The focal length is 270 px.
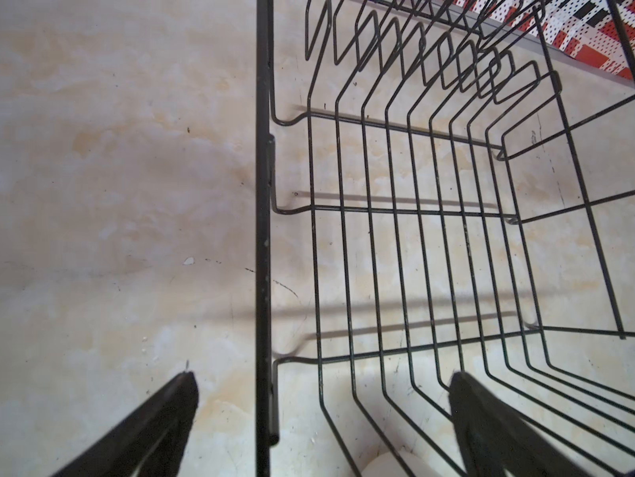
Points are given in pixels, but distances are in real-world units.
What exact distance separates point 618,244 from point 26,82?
0.659 meters

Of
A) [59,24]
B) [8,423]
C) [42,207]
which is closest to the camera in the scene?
[8,423]

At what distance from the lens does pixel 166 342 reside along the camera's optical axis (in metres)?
0.189

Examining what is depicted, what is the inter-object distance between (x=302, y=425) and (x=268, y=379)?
13.5 cm

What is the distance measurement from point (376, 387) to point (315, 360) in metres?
0.057

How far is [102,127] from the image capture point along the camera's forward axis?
8.09 inches

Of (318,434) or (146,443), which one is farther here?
(318,434)

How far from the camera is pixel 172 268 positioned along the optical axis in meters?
0.199

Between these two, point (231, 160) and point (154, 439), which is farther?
point (231, 160)

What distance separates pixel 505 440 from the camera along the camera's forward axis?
6.7cm

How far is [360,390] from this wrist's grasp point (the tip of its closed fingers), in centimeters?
14.5

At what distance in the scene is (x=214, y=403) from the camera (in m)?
0.190

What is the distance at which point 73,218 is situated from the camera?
7.42 inches

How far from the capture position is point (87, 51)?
0.214m

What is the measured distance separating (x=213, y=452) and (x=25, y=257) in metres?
0.171

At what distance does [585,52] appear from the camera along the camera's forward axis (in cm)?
46.8

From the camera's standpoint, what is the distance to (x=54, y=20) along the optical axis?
21.2 cm

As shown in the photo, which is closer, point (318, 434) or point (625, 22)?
point (318, 434)

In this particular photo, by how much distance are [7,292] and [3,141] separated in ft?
0.318

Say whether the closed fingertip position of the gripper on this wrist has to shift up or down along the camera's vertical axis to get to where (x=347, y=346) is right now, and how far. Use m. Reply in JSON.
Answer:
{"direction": "down", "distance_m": 0.033}

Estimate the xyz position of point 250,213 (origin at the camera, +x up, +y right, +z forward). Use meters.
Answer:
(0.019, -0.056, 0.224)

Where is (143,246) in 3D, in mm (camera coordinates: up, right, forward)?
(-5, -126, 197)

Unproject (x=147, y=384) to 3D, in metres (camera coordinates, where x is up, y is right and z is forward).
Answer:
(-0.090, -0.113, 0.181)

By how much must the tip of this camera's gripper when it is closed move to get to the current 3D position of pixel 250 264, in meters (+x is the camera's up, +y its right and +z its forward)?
(0.031, -0.054, 0.121)

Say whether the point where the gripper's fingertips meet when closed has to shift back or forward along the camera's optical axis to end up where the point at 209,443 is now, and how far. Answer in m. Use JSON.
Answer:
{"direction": "forward", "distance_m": 0.090}

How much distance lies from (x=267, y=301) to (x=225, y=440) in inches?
5.67

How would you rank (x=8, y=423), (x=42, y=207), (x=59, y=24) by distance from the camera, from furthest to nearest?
(x=59, y=24), (x=42, y=207), (x=8, y=423)
